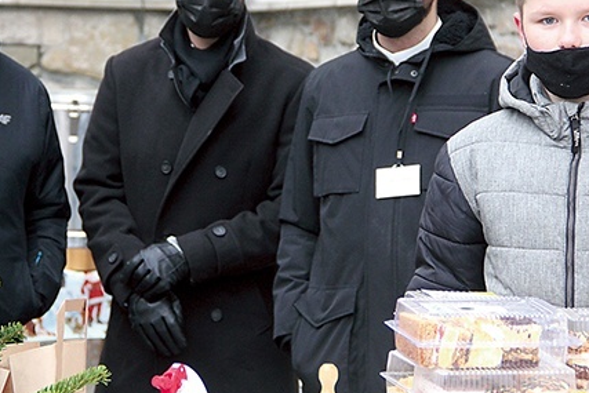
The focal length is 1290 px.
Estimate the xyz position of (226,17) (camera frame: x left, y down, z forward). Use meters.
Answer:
(0.22, -0.57, 4.12)

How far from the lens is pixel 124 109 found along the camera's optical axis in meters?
4.24

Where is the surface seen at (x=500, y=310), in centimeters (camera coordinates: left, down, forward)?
(-33, 19, 211)

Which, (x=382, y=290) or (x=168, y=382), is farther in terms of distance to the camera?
(x=382, y=290)

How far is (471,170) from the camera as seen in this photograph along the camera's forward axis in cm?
273

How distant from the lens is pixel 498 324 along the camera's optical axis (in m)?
2.06

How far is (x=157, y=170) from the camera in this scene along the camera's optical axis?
4.17 metres

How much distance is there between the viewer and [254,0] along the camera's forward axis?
318 inches

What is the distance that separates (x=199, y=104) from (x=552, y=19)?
5.78 feet

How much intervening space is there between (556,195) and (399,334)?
23.6 inches

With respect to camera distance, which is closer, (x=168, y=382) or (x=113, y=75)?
(x=168, y=382)

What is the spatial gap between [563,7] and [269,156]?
1699mm

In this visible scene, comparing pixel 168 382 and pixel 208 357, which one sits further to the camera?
pixel 208 357

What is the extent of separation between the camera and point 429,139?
3.60m

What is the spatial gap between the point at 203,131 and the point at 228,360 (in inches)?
29.0

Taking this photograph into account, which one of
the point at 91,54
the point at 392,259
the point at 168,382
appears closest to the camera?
the point at 168,382

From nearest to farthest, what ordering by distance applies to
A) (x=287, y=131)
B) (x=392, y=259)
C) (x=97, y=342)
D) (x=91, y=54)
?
(x=392, y=259) < (x=287, y=131) < (x=97, y=342) < (x=91, y=54)

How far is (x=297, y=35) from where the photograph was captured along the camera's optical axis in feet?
25.2

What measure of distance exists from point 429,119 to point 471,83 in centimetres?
16

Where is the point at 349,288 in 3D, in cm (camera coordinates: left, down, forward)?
(-15, 26, 362)

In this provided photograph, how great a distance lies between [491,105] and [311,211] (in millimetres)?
607

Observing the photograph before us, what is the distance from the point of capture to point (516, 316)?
208 centimetres

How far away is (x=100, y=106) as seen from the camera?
4284 mm
